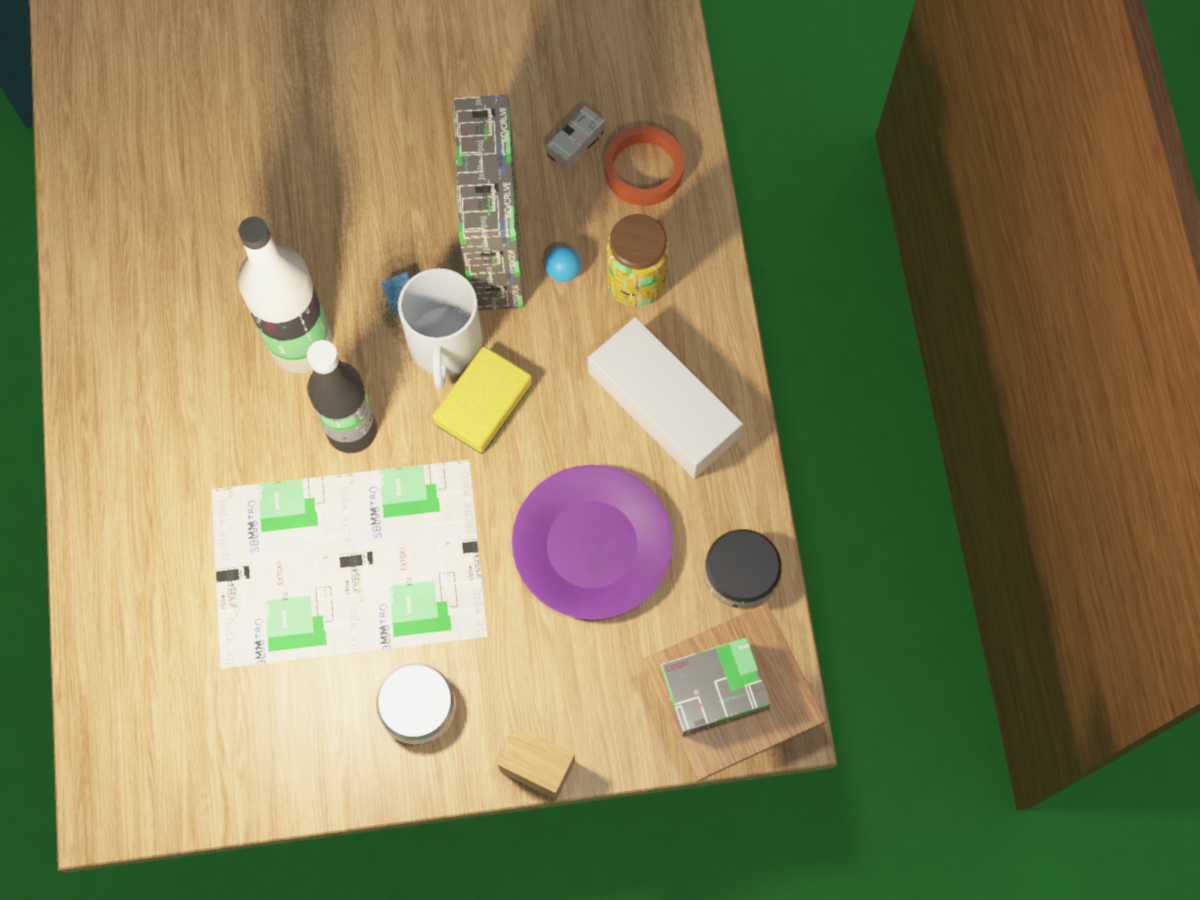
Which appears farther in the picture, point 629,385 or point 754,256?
point 754,256

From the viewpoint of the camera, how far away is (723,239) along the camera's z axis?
6.929 ft

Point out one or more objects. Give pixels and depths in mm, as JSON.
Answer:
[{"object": "can", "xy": [415, 703], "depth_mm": 1892}]

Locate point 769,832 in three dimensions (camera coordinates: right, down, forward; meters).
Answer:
(0.246, 0.555, 2.536)

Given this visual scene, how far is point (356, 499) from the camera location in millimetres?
2004

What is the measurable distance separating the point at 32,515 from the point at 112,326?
0.728 m

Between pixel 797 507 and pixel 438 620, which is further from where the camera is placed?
pixel 797 507

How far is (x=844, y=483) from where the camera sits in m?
2.710

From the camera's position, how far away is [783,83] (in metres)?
2.941

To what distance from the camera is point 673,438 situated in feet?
6.482

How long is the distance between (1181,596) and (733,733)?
1.567ft

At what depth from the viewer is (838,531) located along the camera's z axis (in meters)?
2.684

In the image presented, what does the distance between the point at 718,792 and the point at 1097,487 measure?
819 millimetres

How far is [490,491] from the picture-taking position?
2.007 m

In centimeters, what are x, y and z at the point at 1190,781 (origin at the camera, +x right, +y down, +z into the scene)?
(86.4, 48.5, 256.0)

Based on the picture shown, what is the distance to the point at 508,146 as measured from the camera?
1.917m

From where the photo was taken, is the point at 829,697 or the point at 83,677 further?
the point at 829,697

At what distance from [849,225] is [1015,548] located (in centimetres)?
71.0
